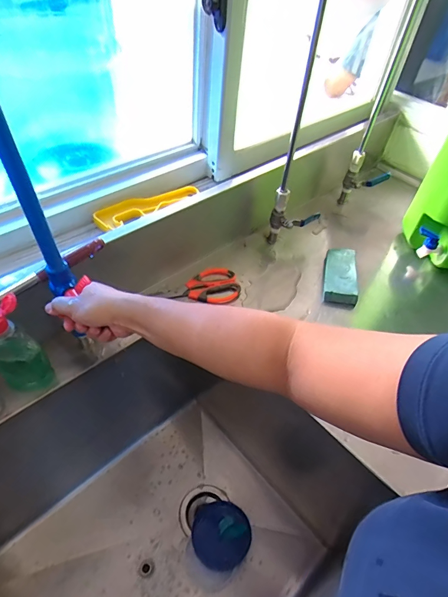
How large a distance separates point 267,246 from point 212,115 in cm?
29.7

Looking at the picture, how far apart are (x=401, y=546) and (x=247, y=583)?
653 mm

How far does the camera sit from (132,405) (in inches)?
49.96

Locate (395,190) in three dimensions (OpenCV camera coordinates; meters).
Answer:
(0.525, -0.332, 1.134)

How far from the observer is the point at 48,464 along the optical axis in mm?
1278

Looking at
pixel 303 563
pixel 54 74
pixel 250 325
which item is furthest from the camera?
pixel 303 563

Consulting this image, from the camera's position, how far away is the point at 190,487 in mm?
845

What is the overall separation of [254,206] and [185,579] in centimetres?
78.4

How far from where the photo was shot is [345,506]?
0.642 m

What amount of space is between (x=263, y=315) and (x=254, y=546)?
633 millimetres

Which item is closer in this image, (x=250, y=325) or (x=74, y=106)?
(x=250, y=325)

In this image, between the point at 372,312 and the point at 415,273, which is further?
the point at 415,273

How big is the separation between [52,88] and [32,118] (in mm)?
69

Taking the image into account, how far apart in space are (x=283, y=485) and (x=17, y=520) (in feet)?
3.188

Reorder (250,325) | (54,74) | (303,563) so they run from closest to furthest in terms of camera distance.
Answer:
(250,325), (54,74), (303,563)

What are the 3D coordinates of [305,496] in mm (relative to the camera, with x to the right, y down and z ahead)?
(165, 404, 754)

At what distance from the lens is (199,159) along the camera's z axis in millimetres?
756

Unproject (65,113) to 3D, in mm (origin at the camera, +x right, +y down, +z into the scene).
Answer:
(-296, -346, 692)

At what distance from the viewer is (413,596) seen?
0.709 ft

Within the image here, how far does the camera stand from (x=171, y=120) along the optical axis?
2.529ft

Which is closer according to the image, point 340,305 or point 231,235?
point 340,305

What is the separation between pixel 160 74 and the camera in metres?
0.720

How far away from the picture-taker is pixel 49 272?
0.491m
